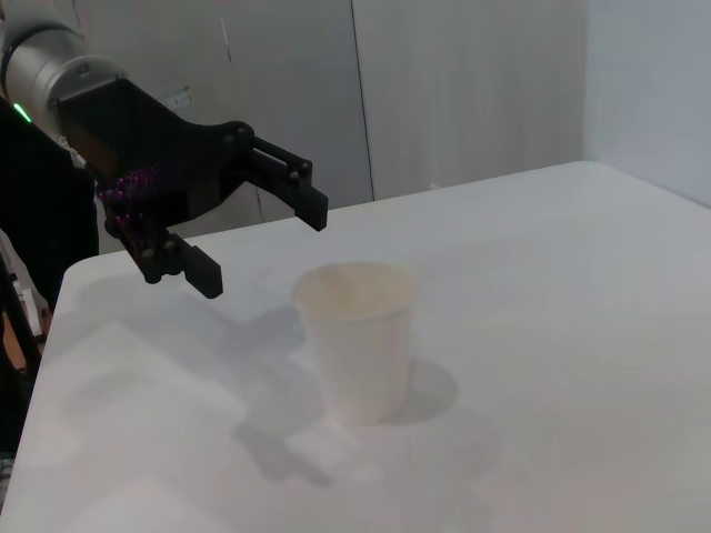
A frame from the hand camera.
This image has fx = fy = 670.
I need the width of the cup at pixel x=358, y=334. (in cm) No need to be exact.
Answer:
6 cm
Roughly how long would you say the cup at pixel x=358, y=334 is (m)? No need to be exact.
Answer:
0.10 m
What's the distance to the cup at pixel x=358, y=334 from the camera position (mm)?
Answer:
375 mm
